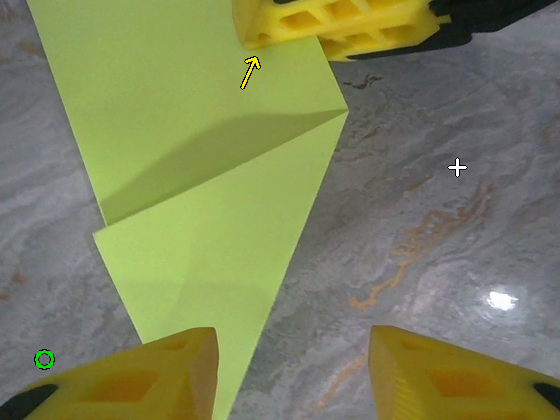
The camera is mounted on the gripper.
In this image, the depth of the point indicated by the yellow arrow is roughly 4.8in.
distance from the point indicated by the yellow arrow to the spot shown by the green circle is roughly 5.0in
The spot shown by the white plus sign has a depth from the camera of 6.2in.
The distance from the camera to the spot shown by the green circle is 5.3in.
